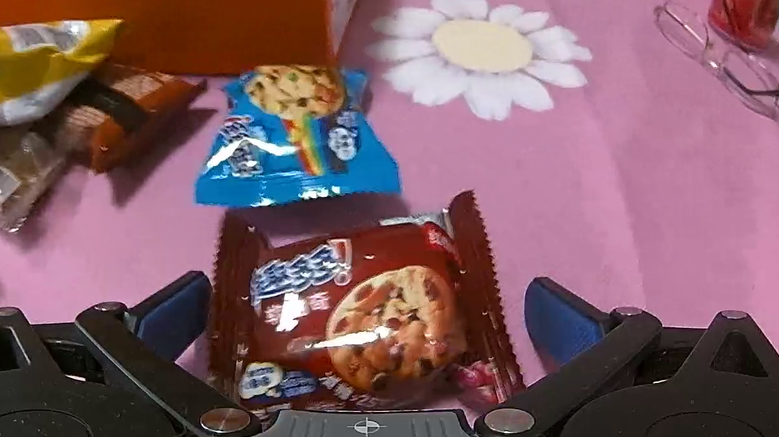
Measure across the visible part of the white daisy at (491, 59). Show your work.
True size: about 12.0 cm
Edges: (384, 35), (586, 81)
Apparent size = sqrt((586 - 384)^2 + (81 - 35)^2) = 207 px
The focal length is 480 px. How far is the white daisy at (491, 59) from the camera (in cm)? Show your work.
Depth = focal length * true size / apparent size = 480 * 12.0 / 207 = 27.8 cm
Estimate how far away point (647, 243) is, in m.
0.170
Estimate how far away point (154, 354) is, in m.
0.072
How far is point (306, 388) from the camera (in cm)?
10.4
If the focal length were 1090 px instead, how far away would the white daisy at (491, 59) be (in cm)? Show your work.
Depth = focal length * true size / apparent size = 1090 * 12.0 / 207 = 63.2 cm
